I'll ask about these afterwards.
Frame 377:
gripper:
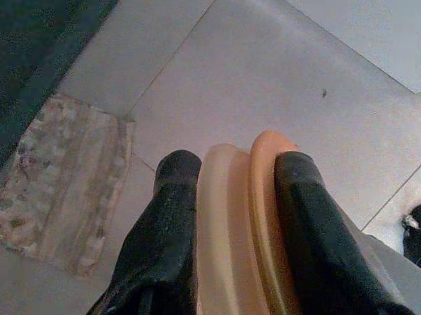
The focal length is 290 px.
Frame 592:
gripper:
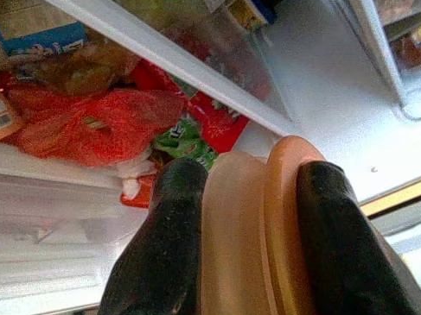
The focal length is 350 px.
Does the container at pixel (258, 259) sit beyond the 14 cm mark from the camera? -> No
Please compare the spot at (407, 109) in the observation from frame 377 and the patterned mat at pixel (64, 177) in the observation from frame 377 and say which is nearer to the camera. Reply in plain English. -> Checking the spot at (407, 109) in the observation from frame 377 against the patterned mat at pixel (64, 177) in the observation from frame 377, the one with less depth is the spot at (407, 109) in the observation from frame 377.
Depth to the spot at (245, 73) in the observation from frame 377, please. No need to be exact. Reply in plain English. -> The spot at (245, 73) in the observation from frame 377 lies at roughly 66 cm from the camera.
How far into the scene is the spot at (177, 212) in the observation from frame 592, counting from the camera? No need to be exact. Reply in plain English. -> The spot at (177, 212) in the observation from frame 592 lies at roughly 7 cm from the camera.
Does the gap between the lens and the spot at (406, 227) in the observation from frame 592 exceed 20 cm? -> Yes
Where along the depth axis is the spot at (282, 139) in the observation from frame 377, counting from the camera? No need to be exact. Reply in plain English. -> Measured from the camera, the spot at (282, 139) in the observation from frame 377 is 12 cm away.
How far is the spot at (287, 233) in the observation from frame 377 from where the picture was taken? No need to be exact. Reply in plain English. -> The spot at (287, 233) in the observation from frame 377 is at a depth of 7 cm.
